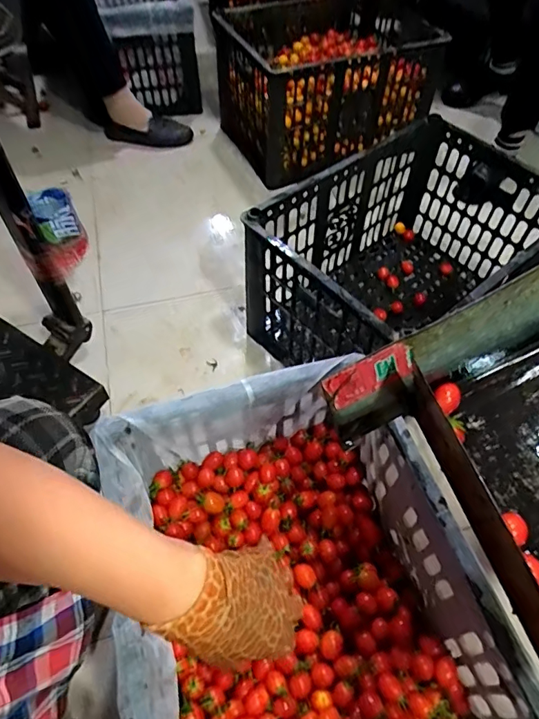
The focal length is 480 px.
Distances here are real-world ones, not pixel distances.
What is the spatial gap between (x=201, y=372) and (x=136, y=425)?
1.214ft

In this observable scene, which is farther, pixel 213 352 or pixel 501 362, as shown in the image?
pixel 213 352

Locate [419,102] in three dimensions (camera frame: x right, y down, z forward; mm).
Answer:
(382, -654, 1195)

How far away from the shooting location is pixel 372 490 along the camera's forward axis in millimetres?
646

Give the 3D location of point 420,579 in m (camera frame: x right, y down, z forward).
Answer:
(0.176, 0.255, 0.553)

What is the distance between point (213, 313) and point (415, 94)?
2.501 ft

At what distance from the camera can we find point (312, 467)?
2.202ft

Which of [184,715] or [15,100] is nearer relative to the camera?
[184,715]

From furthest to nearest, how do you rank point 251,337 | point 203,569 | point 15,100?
point 15,100
point 251,337
point 203,569

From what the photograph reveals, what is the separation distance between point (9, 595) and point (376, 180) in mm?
849

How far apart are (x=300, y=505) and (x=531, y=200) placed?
668mm

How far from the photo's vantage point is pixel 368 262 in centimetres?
103.8

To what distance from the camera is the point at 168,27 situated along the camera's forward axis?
1.154m

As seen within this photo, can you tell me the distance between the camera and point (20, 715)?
0.375 meters

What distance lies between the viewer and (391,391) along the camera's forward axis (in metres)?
0.412

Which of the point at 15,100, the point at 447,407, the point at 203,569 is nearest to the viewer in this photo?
the point at 203,569

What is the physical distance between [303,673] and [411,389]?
363mm

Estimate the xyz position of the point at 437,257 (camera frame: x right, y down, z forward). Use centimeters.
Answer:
(37.1, -22.6, 104.0)

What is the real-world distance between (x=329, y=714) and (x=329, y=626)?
8.1 cm

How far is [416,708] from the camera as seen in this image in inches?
19.48

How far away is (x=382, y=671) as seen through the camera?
525mm

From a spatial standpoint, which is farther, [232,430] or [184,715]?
[232,430]

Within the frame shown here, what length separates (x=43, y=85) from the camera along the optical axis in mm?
1327
